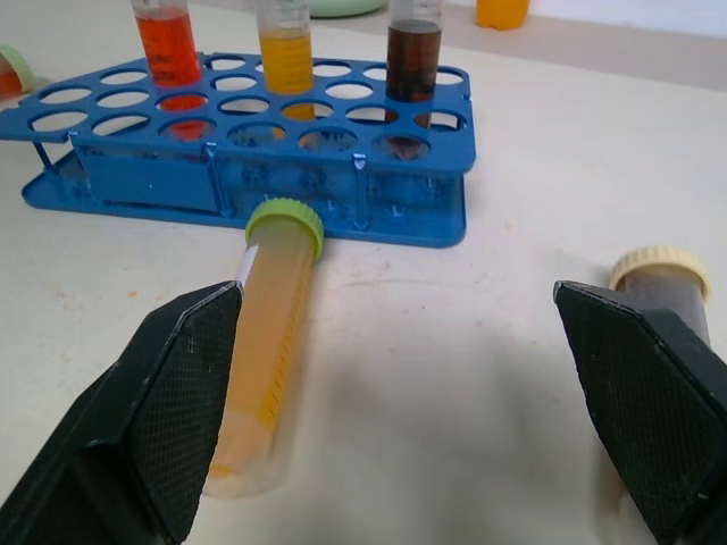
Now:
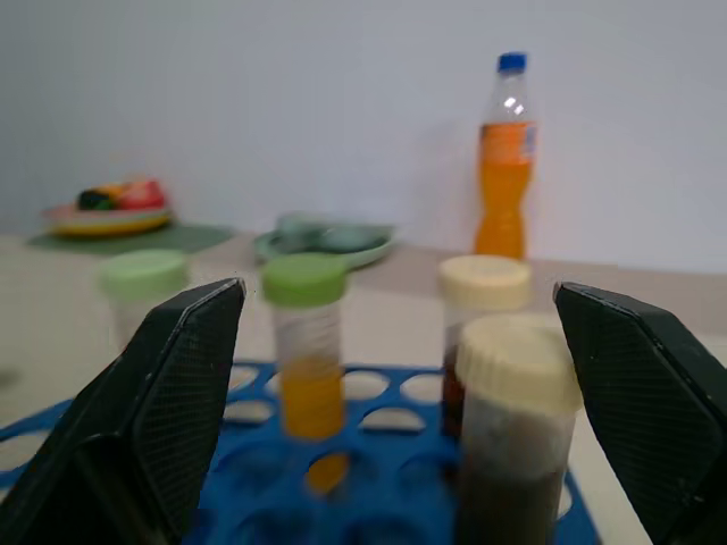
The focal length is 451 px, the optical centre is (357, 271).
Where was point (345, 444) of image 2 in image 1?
[312, 98]
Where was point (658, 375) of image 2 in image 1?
on the gripper
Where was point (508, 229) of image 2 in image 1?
out of view
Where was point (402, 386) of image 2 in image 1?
[363, 73]
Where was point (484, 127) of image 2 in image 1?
out of view
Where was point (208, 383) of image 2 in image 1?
on the gripper
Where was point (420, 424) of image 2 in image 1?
[374, 95]
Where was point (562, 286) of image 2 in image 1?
on the gripper
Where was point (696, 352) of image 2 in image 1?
on the gripper
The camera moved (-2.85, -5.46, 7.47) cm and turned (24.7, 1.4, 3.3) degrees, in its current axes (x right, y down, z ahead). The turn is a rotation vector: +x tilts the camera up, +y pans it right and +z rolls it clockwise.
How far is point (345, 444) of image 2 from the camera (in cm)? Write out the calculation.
Match in image 1: (312, 98)
Lens distortion: small
Corrected for the turn = (312, 98) rotated by (-24.7, -1.4, -3.3) degrees = (300, 303)
Shift in y = 303 - 444 = -141 px
Pixels from centre = 303 - 271 = 32 px
Depth = (focal length · move down - pixels from centre · move ahead) / shift = (451 · (-5.46) - 32 · 7.47) / (-141) = (-2462.46 - 239.04) / (-141) = -2701.5 / (-141) = 19.2 cm
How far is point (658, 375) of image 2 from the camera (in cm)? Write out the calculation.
Match in image 1: it moves with the camera, so can't triangulate
Estimated depth ≈ 6.6 cm
